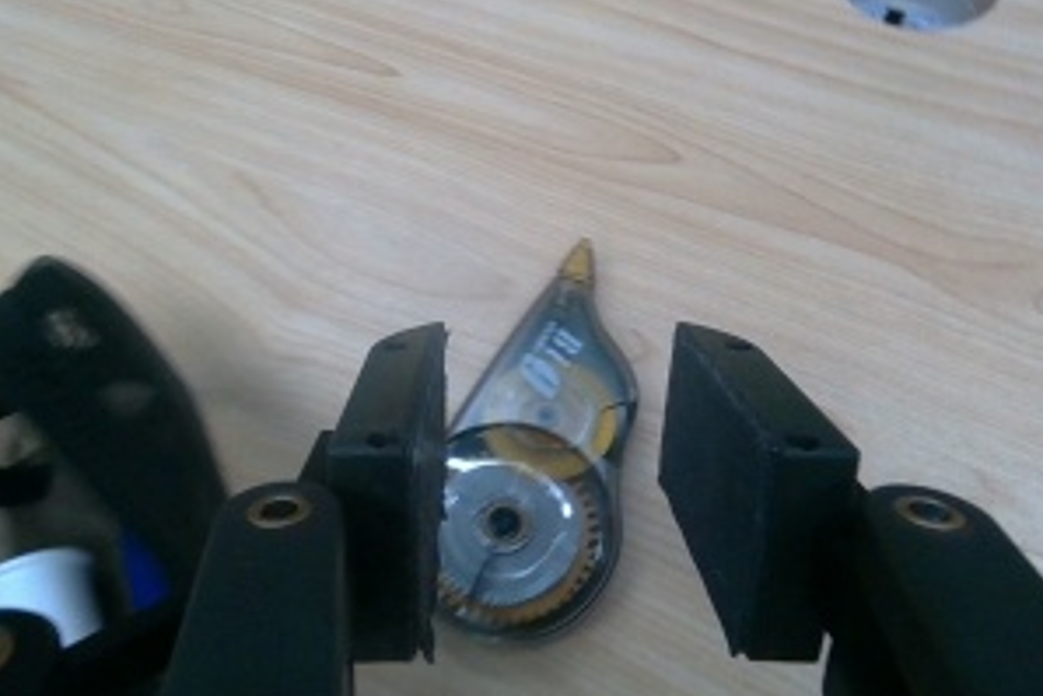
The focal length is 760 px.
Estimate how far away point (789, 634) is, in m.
0.079
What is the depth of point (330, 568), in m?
0.065
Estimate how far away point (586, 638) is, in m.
0.167
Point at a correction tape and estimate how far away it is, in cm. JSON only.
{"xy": [530, 526], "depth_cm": 16.6}
